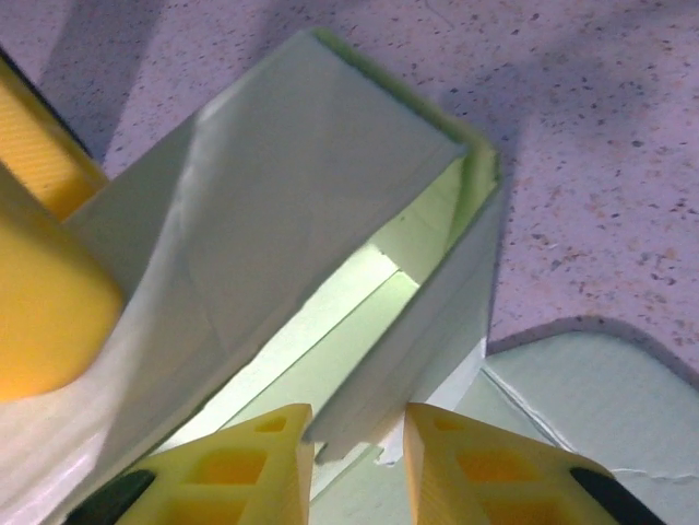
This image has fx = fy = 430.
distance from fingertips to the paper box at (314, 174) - 2.3in
